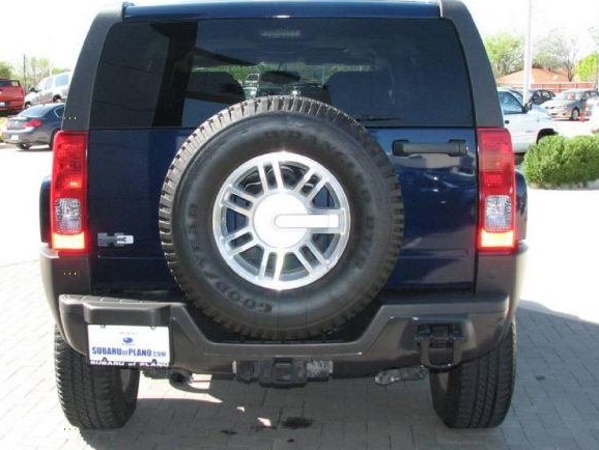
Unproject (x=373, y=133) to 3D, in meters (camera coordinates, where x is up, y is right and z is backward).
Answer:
(0.39, 0.31, -3.61)

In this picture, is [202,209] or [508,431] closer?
[202,209]

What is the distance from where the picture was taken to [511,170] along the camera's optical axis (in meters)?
3.63

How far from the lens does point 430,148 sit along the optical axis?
3604mm

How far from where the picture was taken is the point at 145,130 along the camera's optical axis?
3.62 metres

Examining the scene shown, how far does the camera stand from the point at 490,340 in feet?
12.0

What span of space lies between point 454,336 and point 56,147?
185 centimetres

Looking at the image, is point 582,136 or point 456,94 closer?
point 456,94

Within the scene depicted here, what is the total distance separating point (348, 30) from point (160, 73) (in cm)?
85

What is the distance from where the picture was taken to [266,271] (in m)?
3.41

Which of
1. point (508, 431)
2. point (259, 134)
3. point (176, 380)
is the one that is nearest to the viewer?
point (259, 134)

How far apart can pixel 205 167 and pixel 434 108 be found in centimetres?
107

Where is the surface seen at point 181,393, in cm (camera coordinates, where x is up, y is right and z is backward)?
(-102, -71, -516)

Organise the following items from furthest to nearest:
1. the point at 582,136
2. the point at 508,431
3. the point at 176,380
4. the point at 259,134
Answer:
the point at 582,136 → the point at 508,431 → the point at 176,380 → the point at 259,134

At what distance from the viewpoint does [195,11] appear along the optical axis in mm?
3754

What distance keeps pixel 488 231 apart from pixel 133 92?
5.36 ft

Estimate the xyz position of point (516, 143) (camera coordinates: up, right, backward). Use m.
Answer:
(1.79, 4.76, -18.97)

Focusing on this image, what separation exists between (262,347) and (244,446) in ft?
3.60

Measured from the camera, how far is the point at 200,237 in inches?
130

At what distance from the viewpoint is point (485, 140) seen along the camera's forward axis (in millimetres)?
3625

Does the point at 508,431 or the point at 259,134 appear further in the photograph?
the point at 508,431

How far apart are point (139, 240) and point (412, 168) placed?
3.92 feet

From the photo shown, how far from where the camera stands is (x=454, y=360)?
11.7 ft
